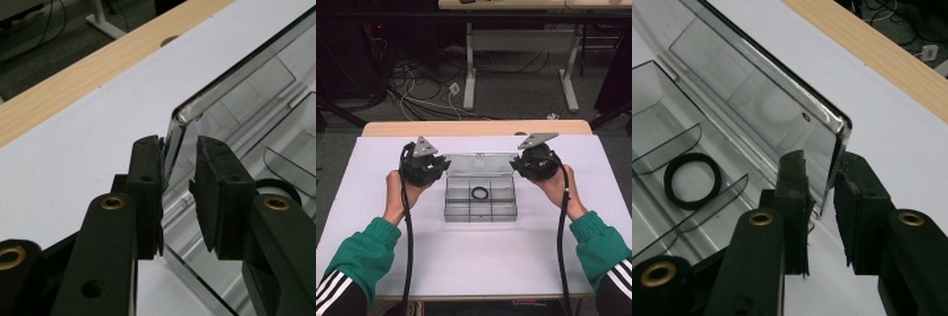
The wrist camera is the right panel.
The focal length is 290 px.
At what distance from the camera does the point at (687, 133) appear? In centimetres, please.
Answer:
22.4 cm.
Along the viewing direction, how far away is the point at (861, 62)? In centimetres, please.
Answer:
It's about 33.0 cm away.
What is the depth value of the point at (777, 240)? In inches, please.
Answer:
The point at (777, 240) sits about 2.5 in away.
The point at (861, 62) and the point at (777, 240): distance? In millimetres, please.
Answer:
About 308 mm apart.
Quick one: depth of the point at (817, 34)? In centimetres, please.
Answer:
Maybe 34.5 cm.
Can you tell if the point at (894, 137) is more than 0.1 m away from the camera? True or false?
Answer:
True
